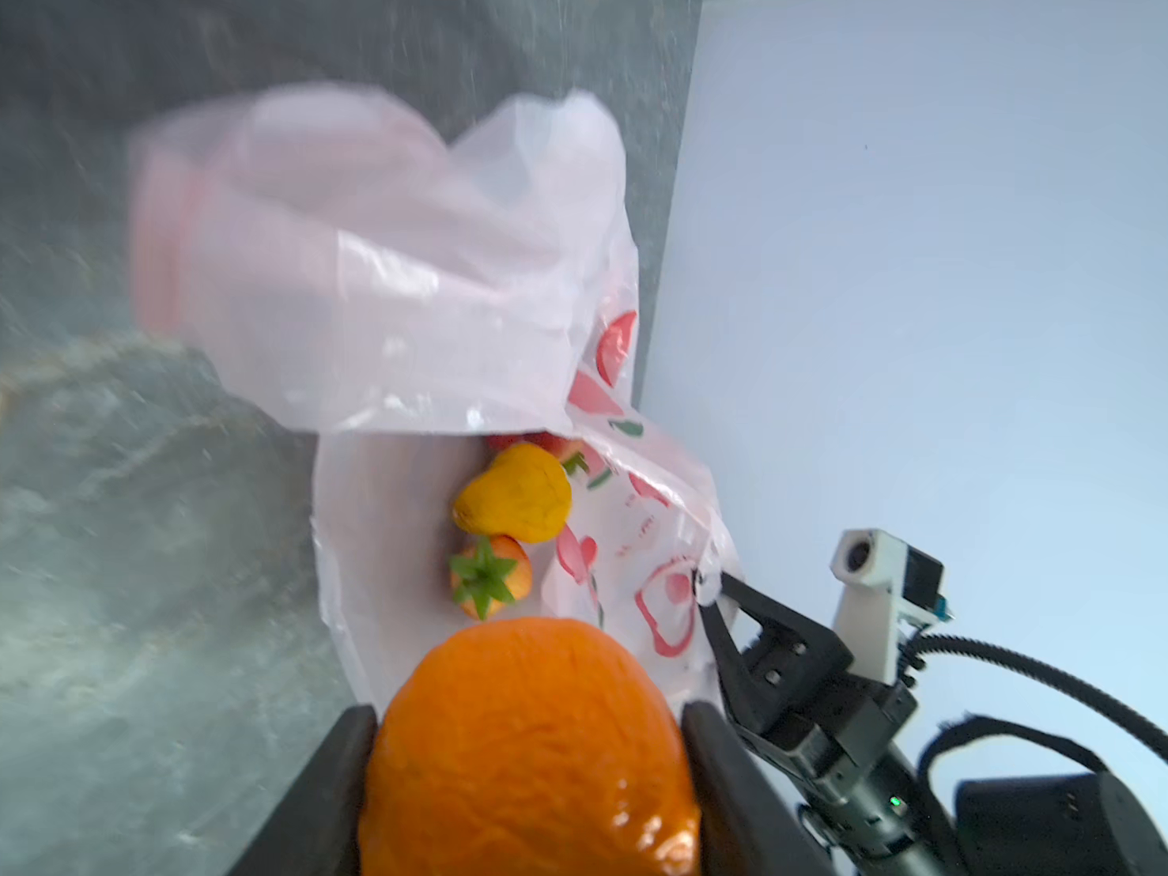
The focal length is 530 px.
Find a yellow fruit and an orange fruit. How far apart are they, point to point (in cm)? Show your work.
Yellow fruit: at (516, 499), depth ≈ 35.3 cm
Orange fruit: at (532, 809), depth ≈ 7.0 cm
Difference in the image plane ≈ 0.6 cm
Depth difference = 35.3 − 7.0 = 28.3 cm
Distance = √(difference in the image plane² + depth difference²) = √(0.6² + 28.3²) = 28.3 cm
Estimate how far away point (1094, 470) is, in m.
0.503
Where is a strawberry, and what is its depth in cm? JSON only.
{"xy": [489, 568], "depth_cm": 34.2}
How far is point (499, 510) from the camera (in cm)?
35.0
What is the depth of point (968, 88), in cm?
52.6
